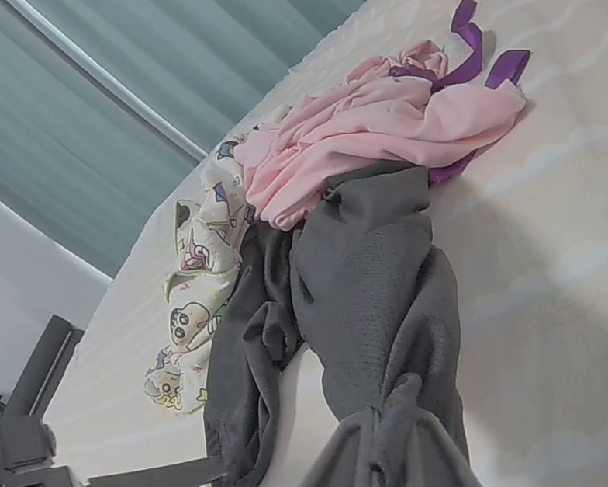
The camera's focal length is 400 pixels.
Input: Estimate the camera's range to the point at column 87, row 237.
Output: 271.1 centimeters
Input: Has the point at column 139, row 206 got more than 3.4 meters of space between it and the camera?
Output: no
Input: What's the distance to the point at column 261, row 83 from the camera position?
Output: 164.7 centimeters
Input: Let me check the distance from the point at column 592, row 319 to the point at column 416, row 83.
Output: 22.0 centimeters
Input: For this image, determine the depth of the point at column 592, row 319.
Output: 13.5 centimeters
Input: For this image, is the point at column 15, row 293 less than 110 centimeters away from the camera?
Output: no
